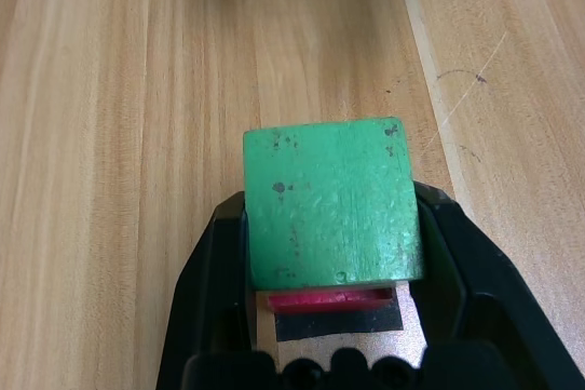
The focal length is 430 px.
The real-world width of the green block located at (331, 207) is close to 0.040 metres.
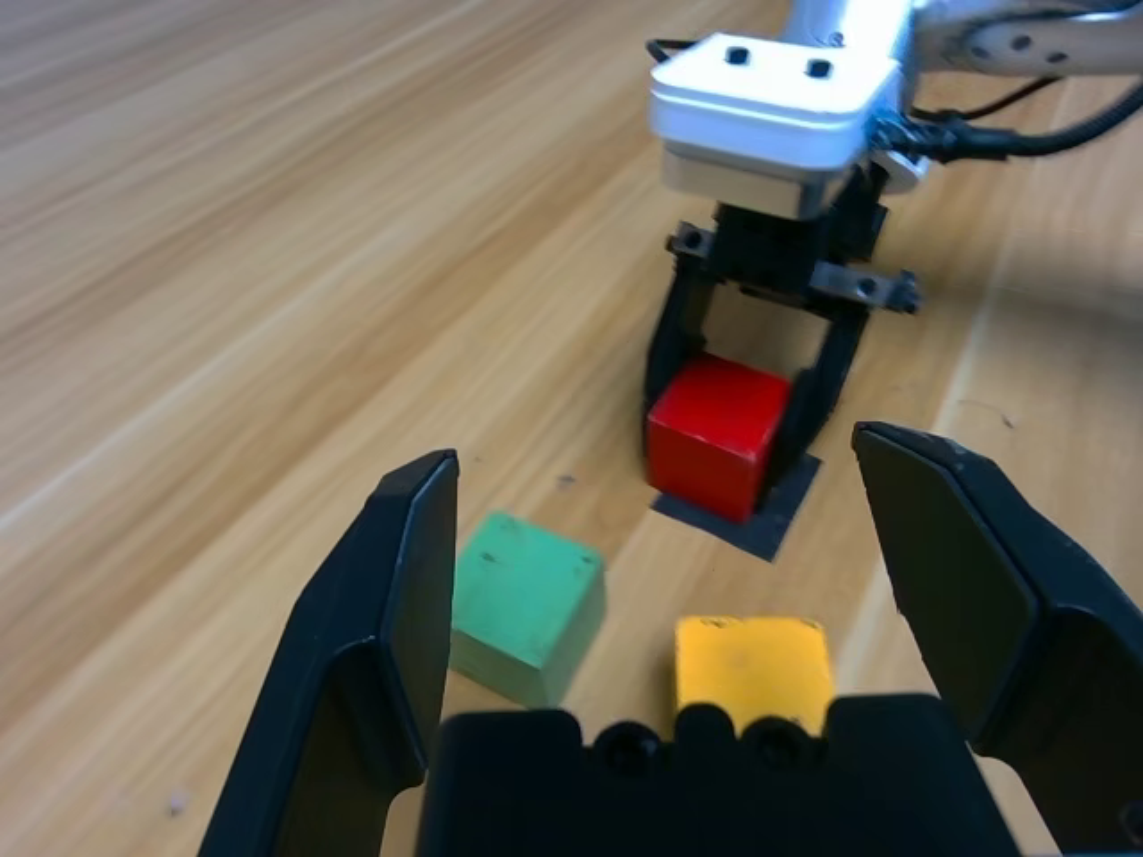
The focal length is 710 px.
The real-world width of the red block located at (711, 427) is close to 0.043 metres.
